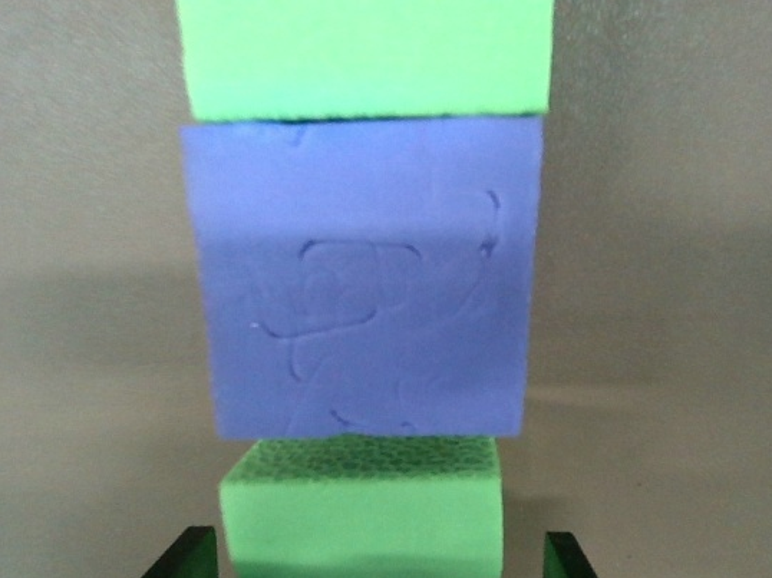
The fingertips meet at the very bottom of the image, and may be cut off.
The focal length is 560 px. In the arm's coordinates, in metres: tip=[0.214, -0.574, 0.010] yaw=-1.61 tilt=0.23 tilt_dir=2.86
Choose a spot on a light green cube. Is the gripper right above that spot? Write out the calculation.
Light green cube: at (362, 565)
Spot straight below the gripper: (381, 559)
Gap right in the picture ≈ 0.002 m
Gap up in the picture ≈ 0.029 m
Picture right, in the arm's axes = (cos(yaw), sin(yaw)) = (cos(-1.61), sin(-1.61)) = (-0.039, -0.999)
Picture up, in the arm's axes = (-sin(yaw), cos(yaw)) = (0.999, -0.039)
Move = gap right · picture right + gap up · picture up = 0.002 · (-0.039, -0.999) + 0.029 · (0.999, -0.039) = (0.029, -0.003) m
Goal = tip + move = (0.214, -0.574) + (0.029, -0.003) = (0.243, -0.577) m
Distance to move = √(0.029² + (-0.003)²) = 0.029 m
Lined up (within 0.02 m)? 0.029 ≥ 0.02, so no
